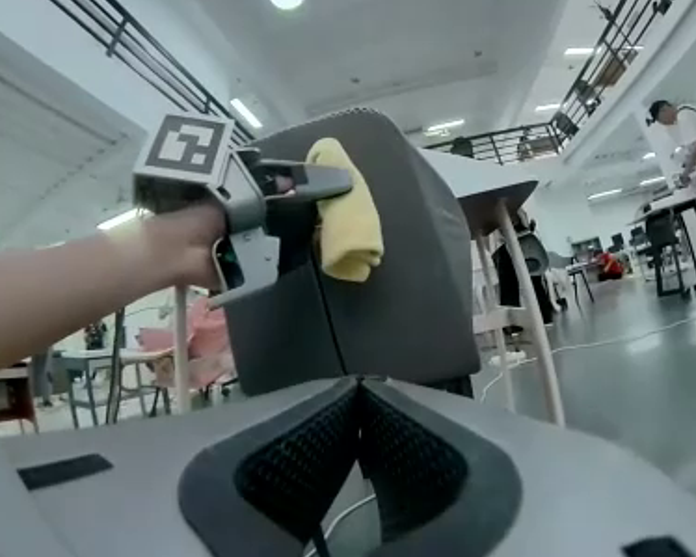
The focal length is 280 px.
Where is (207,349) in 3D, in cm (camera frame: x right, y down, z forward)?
(-89.1, 46.5, 170.8)

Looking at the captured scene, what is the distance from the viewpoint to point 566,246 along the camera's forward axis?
19.228ft

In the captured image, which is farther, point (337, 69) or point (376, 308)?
point (337, 69)

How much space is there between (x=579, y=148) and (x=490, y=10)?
358.0 centimetres

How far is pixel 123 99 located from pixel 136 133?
355 mm

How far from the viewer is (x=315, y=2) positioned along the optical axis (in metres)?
3.86

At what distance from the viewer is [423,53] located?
5.36m

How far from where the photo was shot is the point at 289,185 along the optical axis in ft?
0.82

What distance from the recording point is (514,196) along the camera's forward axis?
0.62 metres

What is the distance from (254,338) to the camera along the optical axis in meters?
0.43

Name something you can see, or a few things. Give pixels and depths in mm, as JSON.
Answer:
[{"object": "chair", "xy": [391, 254], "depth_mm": 368}, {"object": "cloth", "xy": [345, 226], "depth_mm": 275}]

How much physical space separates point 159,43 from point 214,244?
4021 millimetres

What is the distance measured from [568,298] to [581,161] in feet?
10.31

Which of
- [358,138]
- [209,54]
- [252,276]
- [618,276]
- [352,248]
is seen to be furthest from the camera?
[618,276]

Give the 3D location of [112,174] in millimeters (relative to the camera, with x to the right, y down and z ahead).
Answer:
(-3056, -1231, 2872)

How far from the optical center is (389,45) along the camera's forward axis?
5113mm

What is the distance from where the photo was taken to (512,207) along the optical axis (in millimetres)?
695

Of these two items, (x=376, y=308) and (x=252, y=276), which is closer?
(x=252, y=276)
